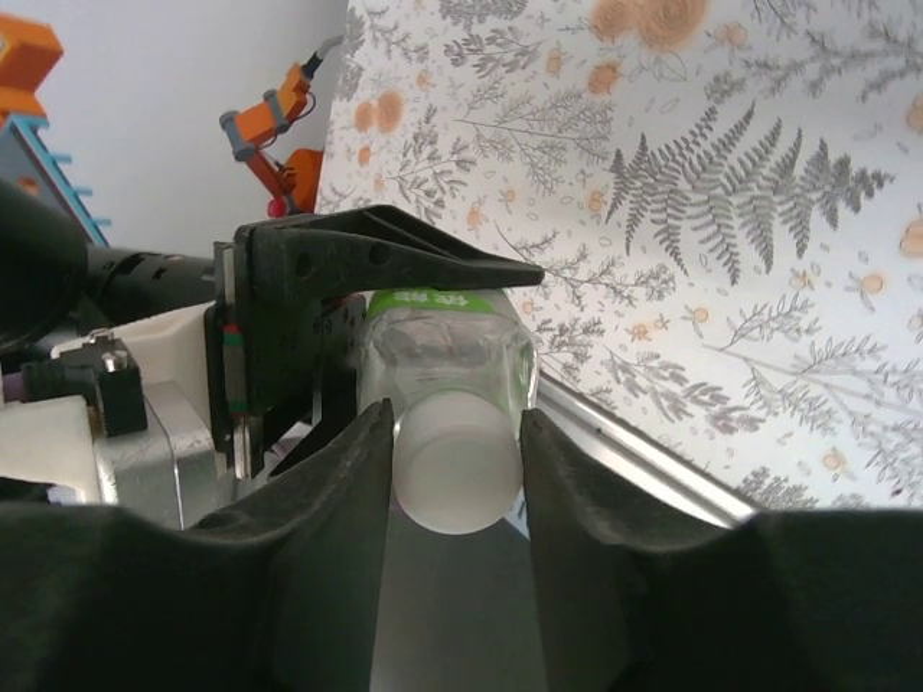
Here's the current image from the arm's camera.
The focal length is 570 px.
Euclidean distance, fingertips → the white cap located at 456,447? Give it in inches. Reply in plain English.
About 0.6 inches from the white cap located at 456,447.

